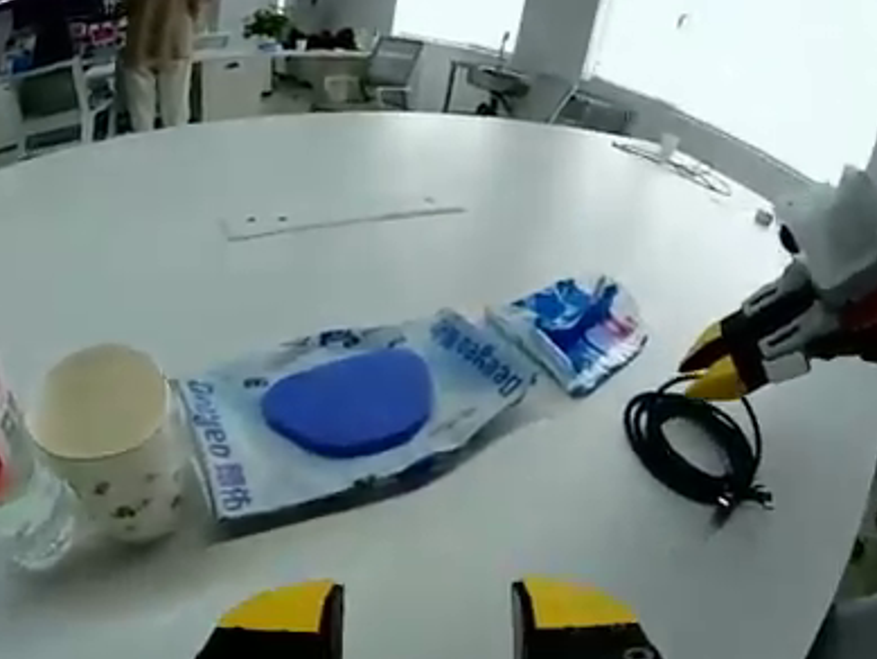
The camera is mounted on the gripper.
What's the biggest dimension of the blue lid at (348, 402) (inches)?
Approx. 4.1 in
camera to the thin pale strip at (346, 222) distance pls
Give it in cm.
Approx. 49.2 cm
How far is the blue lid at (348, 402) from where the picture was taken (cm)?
Approx. 27.7 cm
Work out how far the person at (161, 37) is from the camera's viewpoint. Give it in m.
Approx. 1.604 m
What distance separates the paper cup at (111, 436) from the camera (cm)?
Approx. 16.1 cm
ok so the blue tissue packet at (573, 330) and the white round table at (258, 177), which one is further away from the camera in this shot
The white round table
